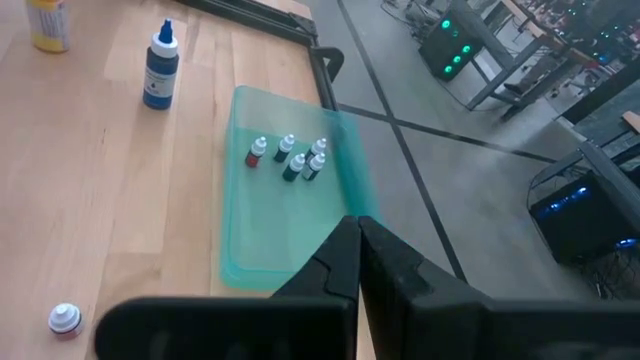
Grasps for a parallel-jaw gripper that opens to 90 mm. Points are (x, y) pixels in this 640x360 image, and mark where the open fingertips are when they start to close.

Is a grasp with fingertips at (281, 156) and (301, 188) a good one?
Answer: No

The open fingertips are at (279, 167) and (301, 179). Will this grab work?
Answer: Yes

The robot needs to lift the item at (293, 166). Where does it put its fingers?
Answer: [[279, 164], [303, 180]]

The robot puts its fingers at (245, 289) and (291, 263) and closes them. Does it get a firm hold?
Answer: No

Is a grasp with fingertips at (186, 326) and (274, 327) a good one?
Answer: No

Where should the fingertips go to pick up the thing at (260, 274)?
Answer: [[210, 265], [284, 284]]

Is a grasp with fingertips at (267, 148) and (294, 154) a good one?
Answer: Yes

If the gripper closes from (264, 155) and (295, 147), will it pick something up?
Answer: Yes

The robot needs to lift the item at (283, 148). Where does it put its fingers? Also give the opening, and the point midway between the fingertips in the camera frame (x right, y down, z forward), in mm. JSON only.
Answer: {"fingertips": [[265, 150], [296, 155]], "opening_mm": 46, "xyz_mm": [-53, -36, 460]}

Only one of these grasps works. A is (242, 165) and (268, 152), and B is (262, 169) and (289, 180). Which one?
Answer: A

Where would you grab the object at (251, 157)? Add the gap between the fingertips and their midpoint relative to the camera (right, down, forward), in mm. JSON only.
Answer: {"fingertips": [[240, 150], [267, 163]], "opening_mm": 39, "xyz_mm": [-86, -29, 432]}

